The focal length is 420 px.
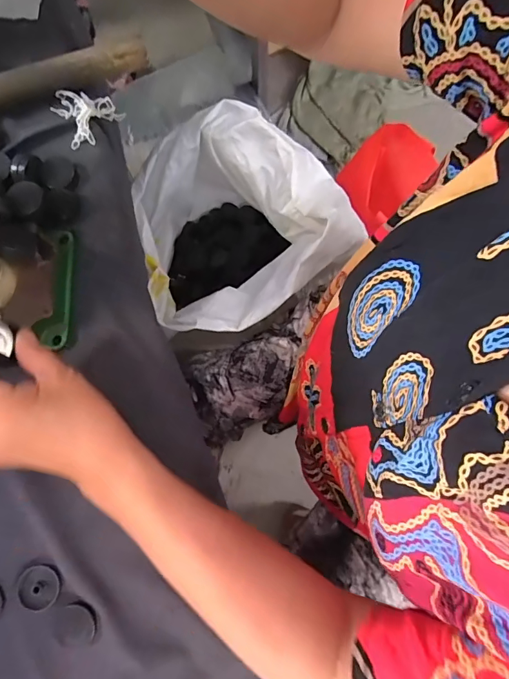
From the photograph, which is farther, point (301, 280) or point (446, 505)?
point (301, 280)

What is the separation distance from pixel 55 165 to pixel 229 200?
32.9 cm

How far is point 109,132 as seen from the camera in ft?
1.48

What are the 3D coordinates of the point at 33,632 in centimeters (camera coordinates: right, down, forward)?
(-17.8, 23.7, 33.7)

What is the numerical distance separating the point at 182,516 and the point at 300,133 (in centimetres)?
96.4

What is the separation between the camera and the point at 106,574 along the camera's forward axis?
1.133 feet

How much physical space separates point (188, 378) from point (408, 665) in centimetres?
31.6

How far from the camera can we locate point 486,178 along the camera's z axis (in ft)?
0.74

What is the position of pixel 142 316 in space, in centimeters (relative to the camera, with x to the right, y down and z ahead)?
(-10.6, -2.1, 39.2)

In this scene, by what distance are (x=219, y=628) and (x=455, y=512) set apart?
0.559ft

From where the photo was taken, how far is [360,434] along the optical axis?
1.090 feet

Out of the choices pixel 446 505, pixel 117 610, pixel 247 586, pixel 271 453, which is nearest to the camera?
pixel 446 505

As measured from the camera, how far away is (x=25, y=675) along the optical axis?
0.33 m

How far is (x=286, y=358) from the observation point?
474mm

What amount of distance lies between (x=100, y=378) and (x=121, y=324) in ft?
0.17

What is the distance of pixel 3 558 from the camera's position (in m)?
0.35

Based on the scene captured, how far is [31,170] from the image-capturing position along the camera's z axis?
40.4 centimetres

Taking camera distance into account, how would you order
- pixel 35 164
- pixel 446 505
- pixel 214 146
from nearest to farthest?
pixel 446 505 → pixel 35 164 → pixel 214 146

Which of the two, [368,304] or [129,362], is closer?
[368,304]

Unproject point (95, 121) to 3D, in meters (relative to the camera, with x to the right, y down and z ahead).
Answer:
(-0.165, -0.227, 0.432)

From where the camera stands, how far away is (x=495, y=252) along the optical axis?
0.652 ft

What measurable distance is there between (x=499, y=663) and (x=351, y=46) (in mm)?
376

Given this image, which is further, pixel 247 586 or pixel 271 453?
pixel 271 453
